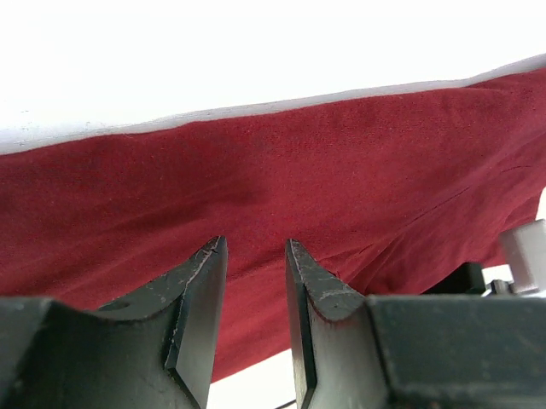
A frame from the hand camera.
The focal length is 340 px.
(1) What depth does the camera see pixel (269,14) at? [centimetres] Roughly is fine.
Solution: 12 cm
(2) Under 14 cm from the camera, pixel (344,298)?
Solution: Yes
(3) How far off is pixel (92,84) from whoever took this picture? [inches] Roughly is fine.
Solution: 4 in
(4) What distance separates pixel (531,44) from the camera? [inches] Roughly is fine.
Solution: 7 in
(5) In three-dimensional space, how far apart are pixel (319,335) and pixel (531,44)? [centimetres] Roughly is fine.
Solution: 22 cm
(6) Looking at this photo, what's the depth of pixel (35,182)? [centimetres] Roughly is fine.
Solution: 12 cm
